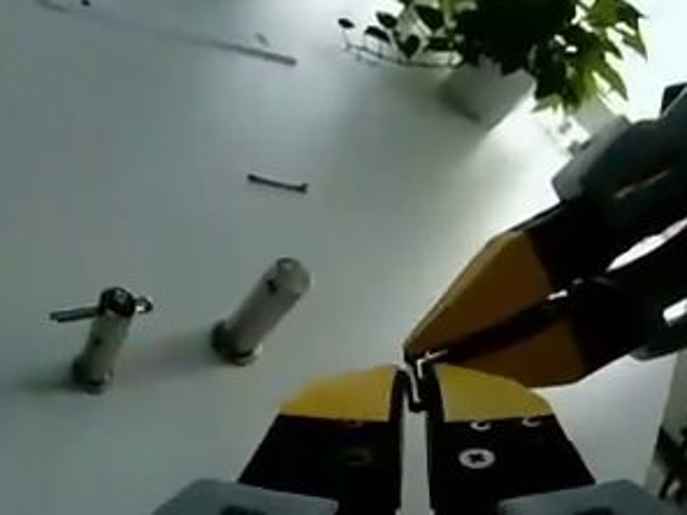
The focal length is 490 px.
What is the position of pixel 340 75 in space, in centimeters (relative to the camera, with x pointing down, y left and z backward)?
(-22.9, 0.7, -59.3)

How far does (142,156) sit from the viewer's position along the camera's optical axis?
0.30 m

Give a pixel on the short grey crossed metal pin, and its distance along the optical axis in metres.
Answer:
(107, 342), 0.166 metres

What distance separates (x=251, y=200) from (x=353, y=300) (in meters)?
0.10

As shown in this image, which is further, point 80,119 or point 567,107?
point 567,107

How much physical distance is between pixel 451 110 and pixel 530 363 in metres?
0.73

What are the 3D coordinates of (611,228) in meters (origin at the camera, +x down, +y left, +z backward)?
(-0.006, -0.076, -0.125)

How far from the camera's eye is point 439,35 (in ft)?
2.35

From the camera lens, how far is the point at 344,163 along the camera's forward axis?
450 millimetres

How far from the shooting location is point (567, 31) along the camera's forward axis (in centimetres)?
70.0

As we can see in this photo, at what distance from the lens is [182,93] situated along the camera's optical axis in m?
0.36

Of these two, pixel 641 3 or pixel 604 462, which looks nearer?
pixel 604 462

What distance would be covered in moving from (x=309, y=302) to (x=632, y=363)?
0.46 meters

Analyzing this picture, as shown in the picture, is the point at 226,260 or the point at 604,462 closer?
the point at 226,260

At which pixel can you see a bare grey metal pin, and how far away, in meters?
(258, 307), 0.224 meters

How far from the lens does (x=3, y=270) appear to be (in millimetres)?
192

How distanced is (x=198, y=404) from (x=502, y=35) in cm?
72.4

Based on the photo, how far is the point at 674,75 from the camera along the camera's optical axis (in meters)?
1.92

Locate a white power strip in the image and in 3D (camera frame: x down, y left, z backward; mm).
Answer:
(165, 24), at (-213, 178, -412)

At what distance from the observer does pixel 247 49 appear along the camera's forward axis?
482mm
